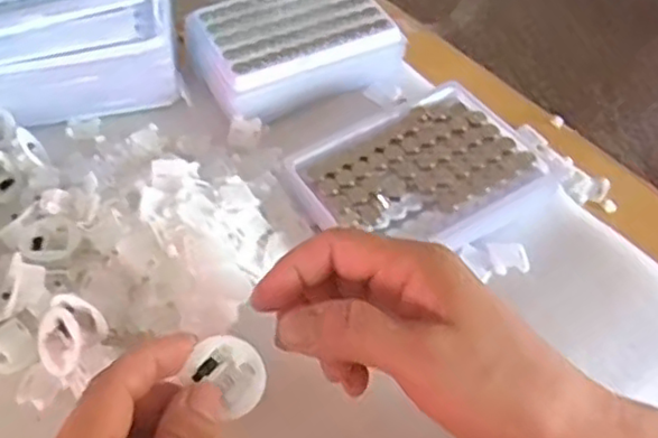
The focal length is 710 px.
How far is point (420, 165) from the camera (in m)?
0.405
